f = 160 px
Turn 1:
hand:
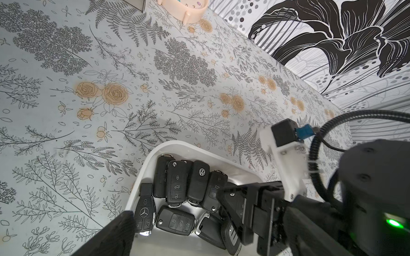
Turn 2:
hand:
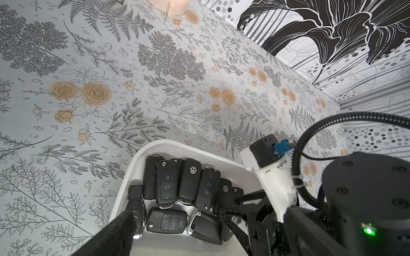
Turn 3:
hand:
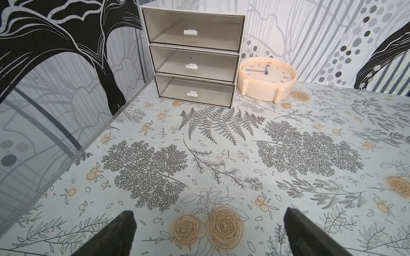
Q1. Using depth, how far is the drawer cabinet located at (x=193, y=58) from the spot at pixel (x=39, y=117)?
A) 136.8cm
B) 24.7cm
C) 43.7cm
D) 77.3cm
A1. B

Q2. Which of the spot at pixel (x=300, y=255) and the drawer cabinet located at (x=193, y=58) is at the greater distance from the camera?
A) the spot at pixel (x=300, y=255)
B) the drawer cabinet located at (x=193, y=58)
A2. B

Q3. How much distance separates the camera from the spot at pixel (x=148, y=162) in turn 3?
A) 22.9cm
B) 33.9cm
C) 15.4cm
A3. A

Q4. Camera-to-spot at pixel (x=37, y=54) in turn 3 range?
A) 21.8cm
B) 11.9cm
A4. A

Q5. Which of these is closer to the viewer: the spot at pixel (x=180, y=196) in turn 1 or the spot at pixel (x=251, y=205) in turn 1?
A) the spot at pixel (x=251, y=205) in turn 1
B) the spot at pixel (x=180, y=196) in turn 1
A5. A

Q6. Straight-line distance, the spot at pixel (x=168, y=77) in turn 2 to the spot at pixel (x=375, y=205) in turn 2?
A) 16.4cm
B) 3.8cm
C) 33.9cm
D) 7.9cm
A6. C

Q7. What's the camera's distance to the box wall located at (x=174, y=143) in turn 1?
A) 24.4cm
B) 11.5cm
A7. A

